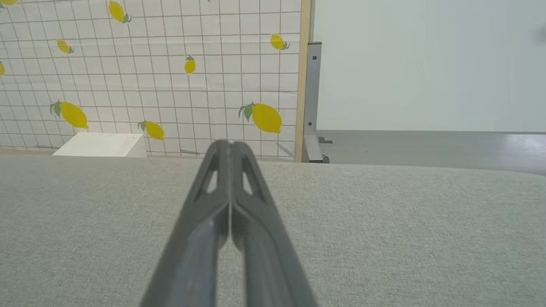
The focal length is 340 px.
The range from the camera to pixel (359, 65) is 1039 mm.
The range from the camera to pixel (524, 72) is 1044 mm.
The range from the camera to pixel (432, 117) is 1121 mm.
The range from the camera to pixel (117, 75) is 870 mm.
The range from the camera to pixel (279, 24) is 802 mm.
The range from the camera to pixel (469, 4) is 951 mm.
